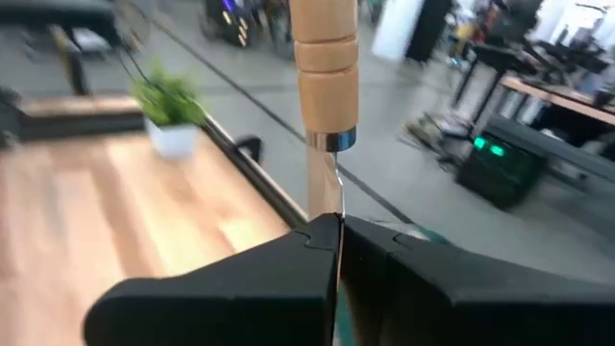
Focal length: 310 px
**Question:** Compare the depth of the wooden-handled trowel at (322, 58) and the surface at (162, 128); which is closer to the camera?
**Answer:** the wooden-handled trowel at (322, 58)

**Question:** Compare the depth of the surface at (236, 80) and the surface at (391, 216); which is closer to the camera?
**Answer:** the surface at (391, 216)

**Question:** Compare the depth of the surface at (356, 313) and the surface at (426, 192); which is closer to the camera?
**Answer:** the surface at (356, 313)

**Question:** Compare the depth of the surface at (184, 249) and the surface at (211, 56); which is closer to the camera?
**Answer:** the surface at (184, 249)

